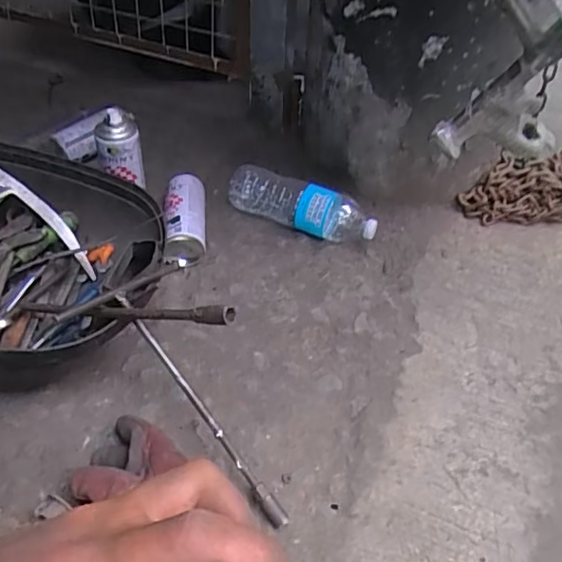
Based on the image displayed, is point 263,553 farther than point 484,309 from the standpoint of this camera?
No

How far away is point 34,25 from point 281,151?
621mm

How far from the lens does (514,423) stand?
71.3cm

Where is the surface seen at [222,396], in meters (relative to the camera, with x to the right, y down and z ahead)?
(-0.075, 0.149, 0.737)

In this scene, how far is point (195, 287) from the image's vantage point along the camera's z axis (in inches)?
34.38

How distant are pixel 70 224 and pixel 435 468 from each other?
62.4cm

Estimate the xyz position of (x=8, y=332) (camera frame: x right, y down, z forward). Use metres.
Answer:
(-0.349, 0.066, 0.732)

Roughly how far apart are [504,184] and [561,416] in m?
0.448

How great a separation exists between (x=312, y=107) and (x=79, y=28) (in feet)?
2.065

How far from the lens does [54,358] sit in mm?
619

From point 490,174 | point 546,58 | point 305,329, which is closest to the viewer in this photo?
point 546,58

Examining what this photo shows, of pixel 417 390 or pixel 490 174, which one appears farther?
pixel 490 174

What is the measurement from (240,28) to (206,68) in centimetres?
12.0

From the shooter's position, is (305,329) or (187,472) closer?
(187,472)

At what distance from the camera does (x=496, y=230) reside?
0.981 m

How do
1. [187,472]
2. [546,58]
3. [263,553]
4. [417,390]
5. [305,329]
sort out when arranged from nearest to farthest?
[263,553] → [187,472] → [546,58] → [417,390] → [305,329]

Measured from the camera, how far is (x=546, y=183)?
1013 mm

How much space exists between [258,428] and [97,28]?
102.5cm

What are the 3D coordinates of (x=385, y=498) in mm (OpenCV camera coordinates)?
(115, 240, 630)

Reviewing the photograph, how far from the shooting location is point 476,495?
2.112 feet

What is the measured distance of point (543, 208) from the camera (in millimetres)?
996

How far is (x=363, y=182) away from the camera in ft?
3.350

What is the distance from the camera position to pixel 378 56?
85.3 cm
